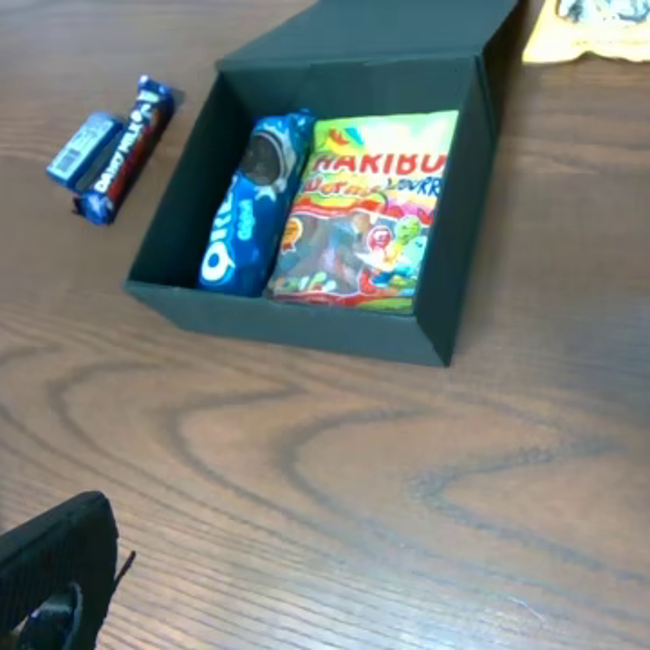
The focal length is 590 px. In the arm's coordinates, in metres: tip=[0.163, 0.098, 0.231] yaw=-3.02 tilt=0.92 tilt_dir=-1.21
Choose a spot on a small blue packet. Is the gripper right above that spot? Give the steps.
Small blue packet: pixel (266, 179)
Spot straight below the gripper: (532, 586)
Gap right in the image ≈ -0.158 m
Gap up in the image ≈ 0.269 m
Image right, in the arm's axes = (cos(yaw), sin(yaw)) = (cos(-3.02), sin(-3.02)) = (-0.993, -0.121)
Image up, in the arm's axes = (-sin(yaw), cos(yaw)) = (0.121, -0.993)
Move = gap right · image right + gap up · image up = -0.158 · (-0.993, -0.121) + 0.269 · (0.121, -0.993) = (0.189, -0.248) m
Goal = tip + move = (0.163, 0.098) + (0.189, -0.248) = (0.352, -0.150) m
Distance to move = √(0.189² + (-0.248)²) = 0.312 m
Lined up (within 0.02 m)? 0.312 ≥ 0.02, so no
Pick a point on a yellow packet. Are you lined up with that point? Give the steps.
Yellow packet: pixel (632, 29)
Spot straight below the gripper: (532, 586)
Gap right in the image ≈ 0.108 m
Gap up in the image ≈ 0.357 m
Image right, in the arm's axes = (cos(yaw), sin(yaw)) = (cos(-3.02), sin(-3.02)) = (-0.993, -0.121)
Image up, in the arm's axes = (-sin(yaw), cos(yaw)) = (0.121, -0.993)
Move = gap right · image right + gap up · image up = 0.108 · (-0.993, -0.121) + 0.357 · (0.121, -0.993) = (-0.064, -0.368) m
Goal = tip + move = (0.163, 0.098) + (-0.064, -0.368) = (0.099, -0.270) m
Distance to move = √((-0.064)² + (-0.368)²) = 0.374 m
Lined up (within 0.02 m)? 0.374 ≥ 0.02, so no
